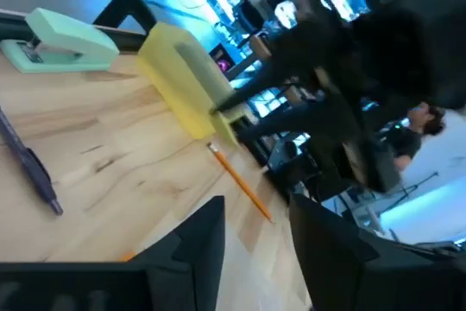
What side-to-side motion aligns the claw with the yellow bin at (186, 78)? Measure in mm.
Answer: Just about 78 mm to the left.
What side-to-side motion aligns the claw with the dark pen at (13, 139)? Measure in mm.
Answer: Just about 177 mm to the left.
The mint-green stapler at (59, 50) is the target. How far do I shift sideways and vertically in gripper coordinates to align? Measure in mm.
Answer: It's 186 mm to the left and 62 mm up.
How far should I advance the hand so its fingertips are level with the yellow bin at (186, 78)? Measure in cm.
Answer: 34 cm from the fingertips.
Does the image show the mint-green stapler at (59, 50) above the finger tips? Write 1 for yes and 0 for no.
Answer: 1.
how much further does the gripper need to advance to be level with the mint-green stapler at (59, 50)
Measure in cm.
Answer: Approx. 21 cm.
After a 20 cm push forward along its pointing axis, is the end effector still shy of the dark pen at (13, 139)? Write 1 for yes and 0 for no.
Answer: 0
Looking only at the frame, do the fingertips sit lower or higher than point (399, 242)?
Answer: The fingertips are higher in the frame.
